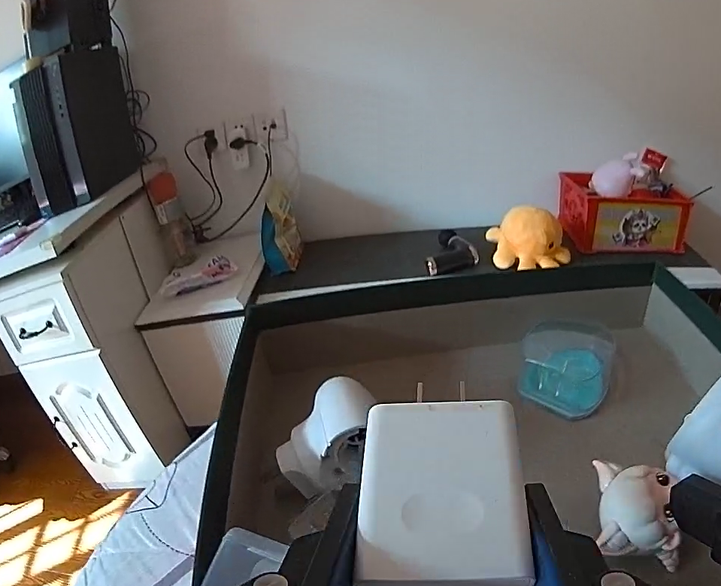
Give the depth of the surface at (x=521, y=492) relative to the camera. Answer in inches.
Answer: 3.8 inches
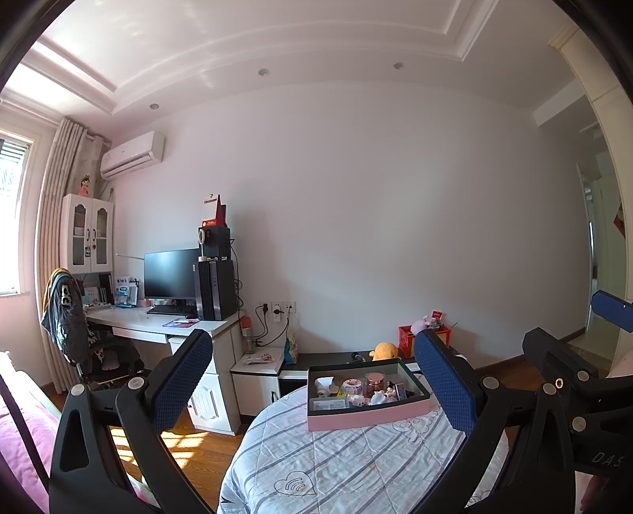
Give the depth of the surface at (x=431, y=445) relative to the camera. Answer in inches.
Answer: 13.0 inches
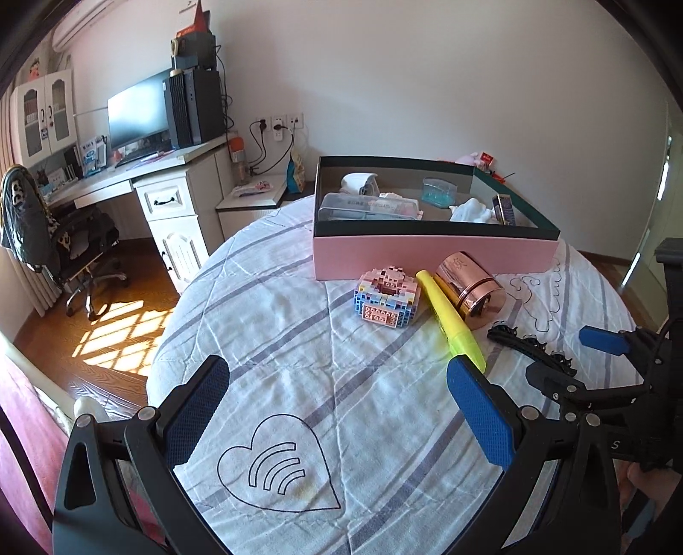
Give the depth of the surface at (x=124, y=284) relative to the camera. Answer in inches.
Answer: 52.8 inches
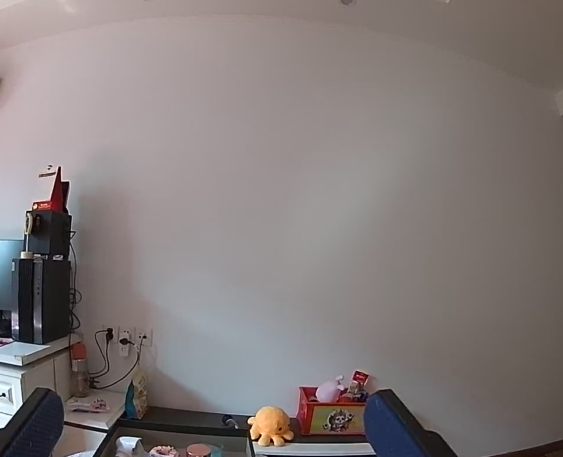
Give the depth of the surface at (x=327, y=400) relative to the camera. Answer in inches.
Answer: 57.0 inches
